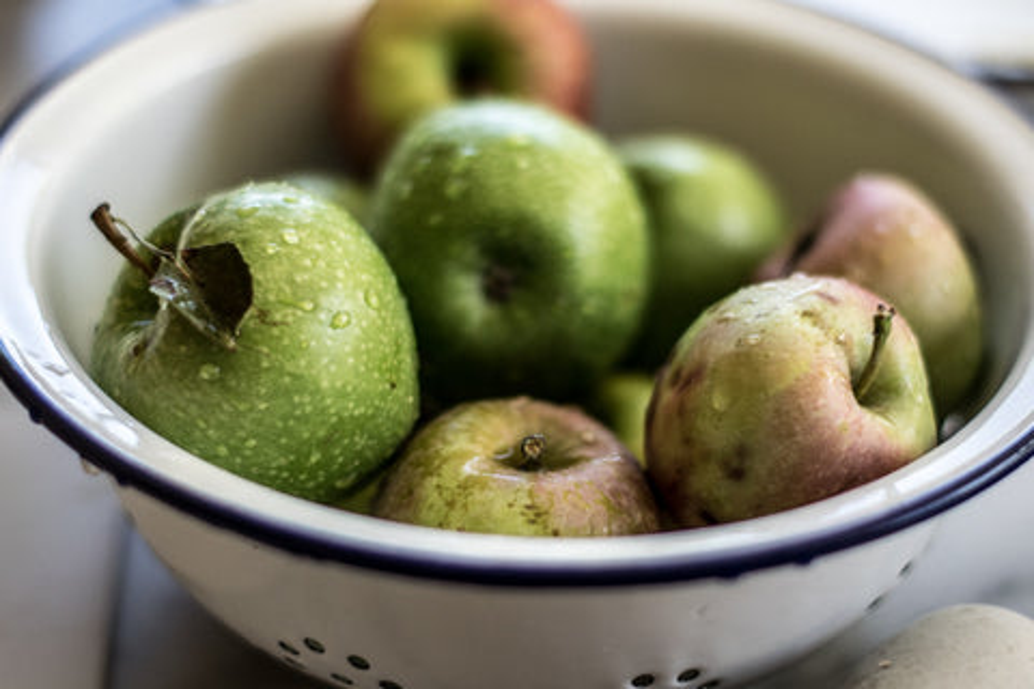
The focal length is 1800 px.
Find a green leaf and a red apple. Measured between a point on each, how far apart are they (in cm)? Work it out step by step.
Green leaf: at (207, 289), depth ≈ 40.1 cm
Red apple: at (518, 474), depth ≈ 41.8 cm
Difference in the image plane ≈ 8.1 cm
Depth difference = 41.8 − 40.1 = 1.7 cm
Straight-line distance = √(difference in the image plane² + depth difference²) = √(8.1² + 1.7²) = 8.3 cm
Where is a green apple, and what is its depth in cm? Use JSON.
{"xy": [263, 339], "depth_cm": 40.3}
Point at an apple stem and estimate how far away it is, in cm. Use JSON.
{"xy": [877, 347], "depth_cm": 41.7}
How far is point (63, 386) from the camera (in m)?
0.393
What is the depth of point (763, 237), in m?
0.547
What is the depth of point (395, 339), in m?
0.433
